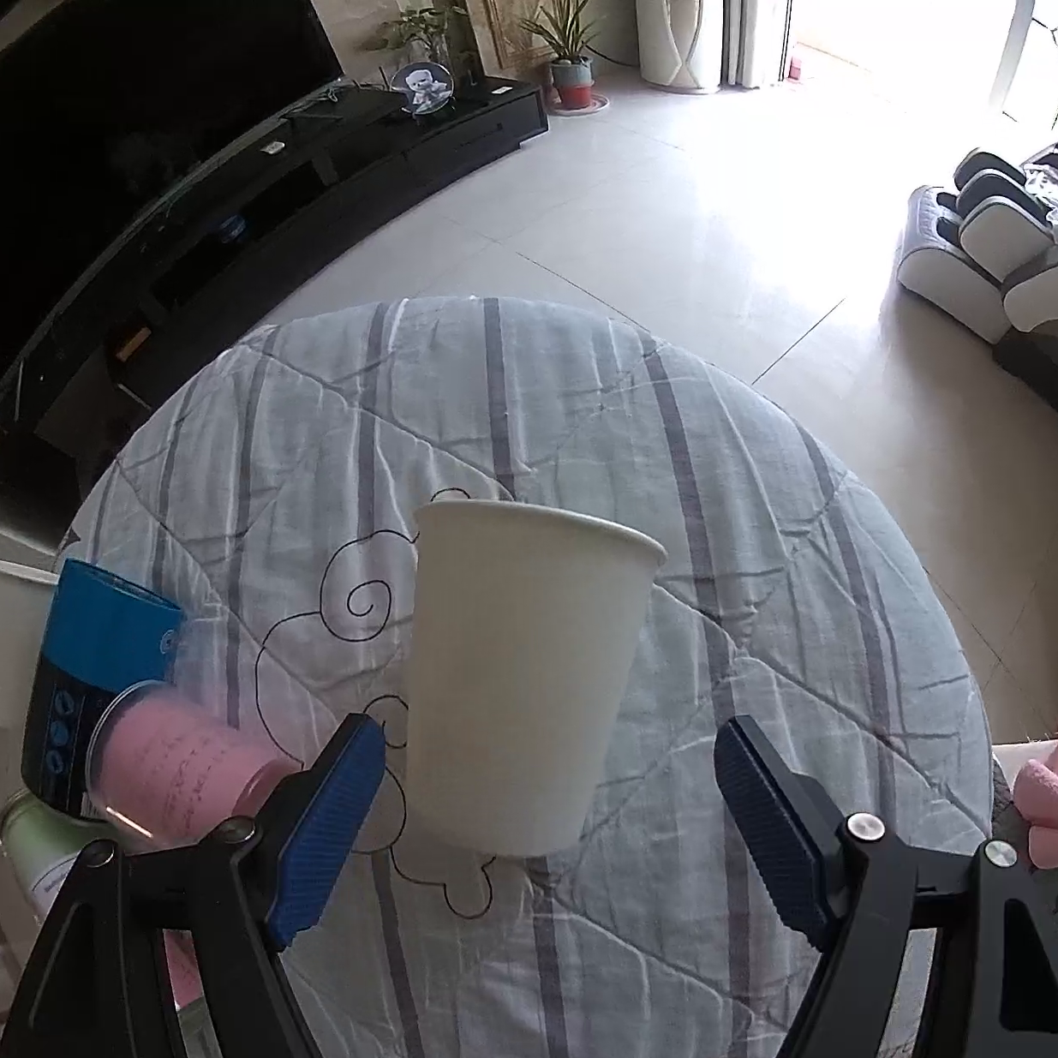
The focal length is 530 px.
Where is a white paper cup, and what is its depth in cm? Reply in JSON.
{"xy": [530, 600], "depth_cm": 12.5}
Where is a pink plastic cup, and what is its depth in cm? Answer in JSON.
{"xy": [169, 771], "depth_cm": 13.7}
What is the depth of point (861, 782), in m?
0.154
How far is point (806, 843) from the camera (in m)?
0.071
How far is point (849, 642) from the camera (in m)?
0.168
